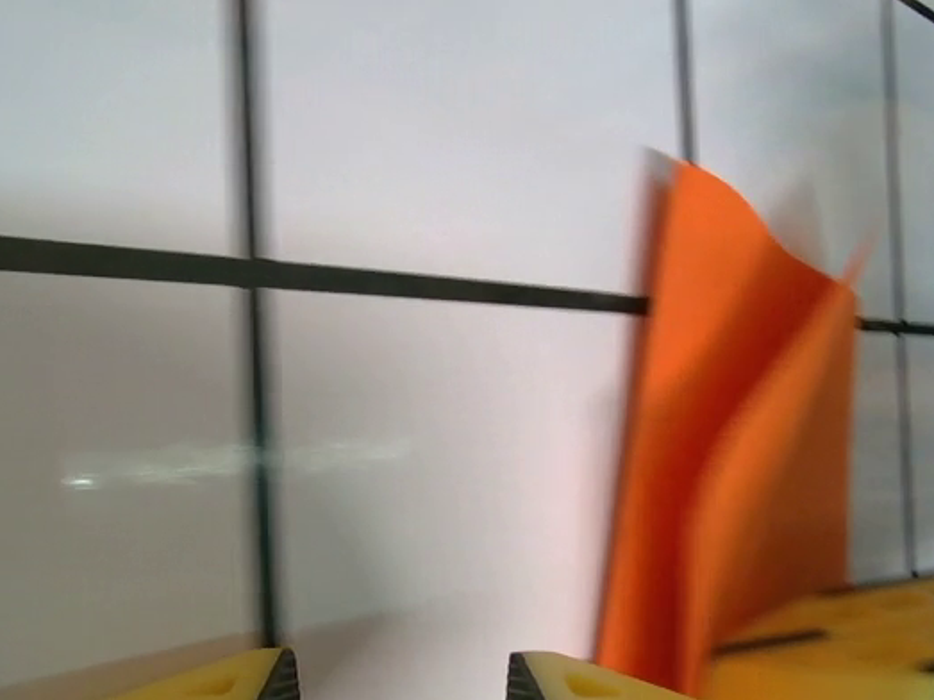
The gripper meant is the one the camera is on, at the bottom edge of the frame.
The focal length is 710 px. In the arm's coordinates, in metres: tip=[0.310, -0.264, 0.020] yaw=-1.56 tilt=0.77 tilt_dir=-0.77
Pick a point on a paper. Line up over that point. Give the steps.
Paper: at (727, 511)
Spot straight below the gripper: (358, 662)
Offset right in the picture ≈ 0.090 m
Offset up in the picture ≈ 0.019 m
Picture right, in the arm's axes = (cos(yaw), sin(yaw)) = (cos(-1.56), sin(-1.56)) = (0.011, -1.000)
Picture up, in the arm's axes = (-sin(yaw), cos(yaw)) = (1.000, 0.011)
Move = offset right × picture right + offset up × picture up = 0.090 × (0.011, -1.000) + 0.019 × (1.000, 0.011) = (0.020, -0.090) m
New position = tip + move = (0.310, -0.264) + (0.020, -0.090) = (0.330, -0.354) m
Length of the move = √(0.020² + (-0.090)²) = 0.092 m
Lined up already (within 0.02 m)? 0.092 ≥ 0.02, so no
